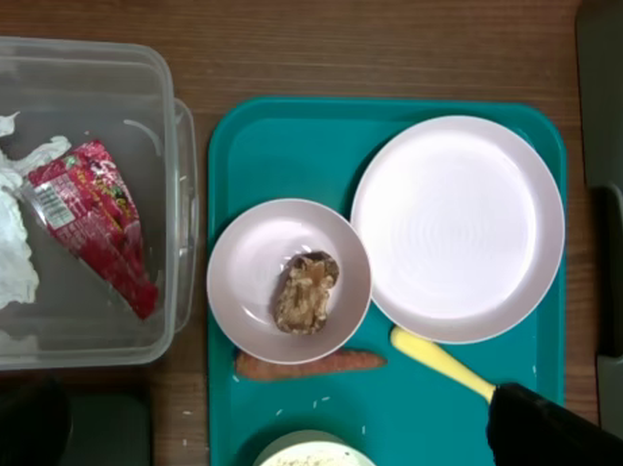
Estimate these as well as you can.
To look directly at the red-and-silver wrapper, should a person sharing the camera's viewpoint turn left or right?
left
If a hook dragged the red-and-silver wrapper horizontally until it lined up with the picture's centre, would it move left or right?
right
